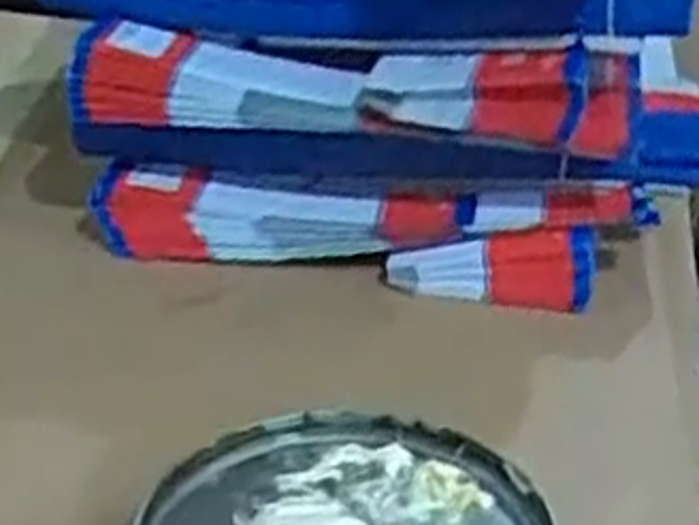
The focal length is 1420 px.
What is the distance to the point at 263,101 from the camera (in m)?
0.73

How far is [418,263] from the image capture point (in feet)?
2.46

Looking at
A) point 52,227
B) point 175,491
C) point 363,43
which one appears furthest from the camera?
point 52,227

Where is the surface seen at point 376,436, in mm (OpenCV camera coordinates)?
(12, 77, 633)

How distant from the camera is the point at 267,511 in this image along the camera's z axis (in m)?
0.58

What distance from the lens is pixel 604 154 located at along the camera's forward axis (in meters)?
0.77

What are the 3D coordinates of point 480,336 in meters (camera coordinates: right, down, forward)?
(0.071, 0.040, 0.764)

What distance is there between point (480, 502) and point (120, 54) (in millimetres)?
304

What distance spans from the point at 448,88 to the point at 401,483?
211 millimetres

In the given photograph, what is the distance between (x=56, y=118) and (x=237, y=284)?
22.0 cm

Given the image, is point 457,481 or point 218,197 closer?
point 457,481

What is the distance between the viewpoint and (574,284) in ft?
2.43

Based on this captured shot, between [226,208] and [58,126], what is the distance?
200mm

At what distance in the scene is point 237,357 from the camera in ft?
2.48

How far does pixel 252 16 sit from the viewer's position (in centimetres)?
73.5

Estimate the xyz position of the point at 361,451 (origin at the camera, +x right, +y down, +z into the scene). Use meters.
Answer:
(0.005, 0.083, 0.626)

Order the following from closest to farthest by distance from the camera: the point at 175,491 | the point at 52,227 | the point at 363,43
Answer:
the point at 175,491 → the point at 363,43 → the point at 52,227

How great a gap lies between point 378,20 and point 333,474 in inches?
8.96

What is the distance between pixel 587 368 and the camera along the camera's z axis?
711 millimetres

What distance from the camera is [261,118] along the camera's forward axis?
73.6 centimetres

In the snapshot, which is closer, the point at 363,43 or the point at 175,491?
the point at 175,491

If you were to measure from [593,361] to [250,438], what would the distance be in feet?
0.63

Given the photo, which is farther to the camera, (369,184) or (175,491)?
(369,184)
